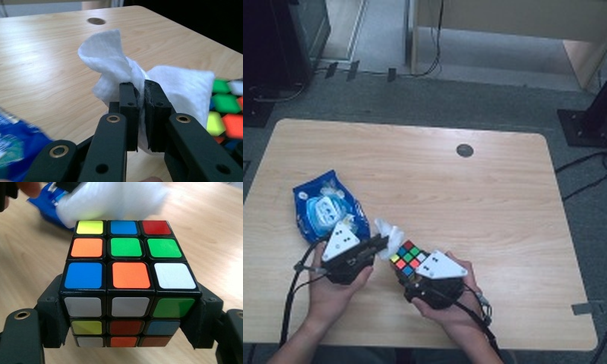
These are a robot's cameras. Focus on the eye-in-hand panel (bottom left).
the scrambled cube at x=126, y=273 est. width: 5.8 cm
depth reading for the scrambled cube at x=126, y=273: 7.4 cm
